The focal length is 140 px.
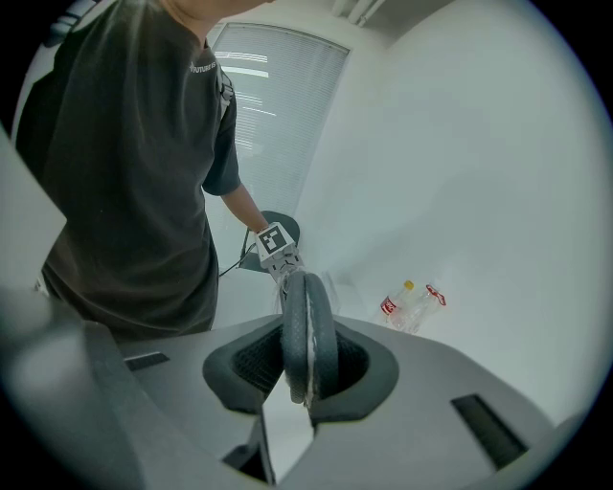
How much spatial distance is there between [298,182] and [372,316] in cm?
111.4

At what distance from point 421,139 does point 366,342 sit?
0.613 meters

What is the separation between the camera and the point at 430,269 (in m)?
0.334

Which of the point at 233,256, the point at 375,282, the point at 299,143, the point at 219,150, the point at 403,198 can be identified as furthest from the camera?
the point at 233,256

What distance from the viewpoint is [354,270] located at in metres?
0.646

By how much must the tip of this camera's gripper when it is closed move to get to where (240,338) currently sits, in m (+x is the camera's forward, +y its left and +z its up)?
(-0.041, 0.028, 0.003)

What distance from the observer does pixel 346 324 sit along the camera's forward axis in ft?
0.268

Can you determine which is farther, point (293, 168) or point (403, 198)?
point (293, 168)

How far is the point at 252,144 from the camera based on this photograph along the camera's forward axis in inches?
39.23

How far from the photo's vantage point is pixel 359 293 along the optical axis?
60.5 cm

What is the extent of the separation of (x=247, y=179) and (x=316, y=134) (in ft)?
2.249

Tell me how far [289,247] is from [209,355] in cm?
30.5

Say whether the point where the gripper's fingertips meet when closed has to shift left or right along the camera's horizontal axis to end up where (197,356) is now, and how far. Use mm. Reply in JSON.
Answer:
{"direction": "left", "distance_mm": 42}

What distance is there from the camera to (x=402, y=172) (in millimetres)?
433

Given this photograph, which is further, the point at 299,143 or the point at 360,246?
the point at 299,143

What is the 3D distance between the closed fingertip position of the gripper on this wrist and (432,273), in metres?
0.423

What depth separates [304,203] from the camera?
4.259 feet

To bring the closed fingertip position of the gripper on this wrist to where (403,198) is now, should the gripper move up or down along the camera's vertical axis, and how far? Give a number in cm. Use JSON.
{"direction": "up", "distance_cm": 21.1}

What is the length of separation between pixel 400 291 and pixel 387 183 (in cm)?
40.5

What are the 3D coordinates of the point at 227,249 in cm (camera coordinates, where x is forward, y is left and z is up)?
(137.1, 80.4, -5.7)

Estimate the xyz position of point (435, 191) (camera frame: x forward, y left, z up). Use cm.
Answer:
(33.0, -38.2, 15.4)

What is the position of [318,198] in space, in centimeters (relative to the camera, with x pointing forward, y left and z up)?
(104.5, -9.1, 33.7)

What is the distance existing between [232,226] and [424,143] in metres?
1.439

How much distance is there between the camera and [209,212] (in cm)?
117.5

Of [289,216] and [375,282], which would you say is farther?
[289,216]

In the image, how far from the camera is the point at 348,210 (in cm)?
72.0

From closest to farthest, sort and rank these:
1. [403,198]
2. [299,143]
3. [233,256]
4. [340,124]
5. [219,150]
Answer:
1. [219,150]
2. [403,198]
3. [340,124]
4. [299,143]
5. [233,256]
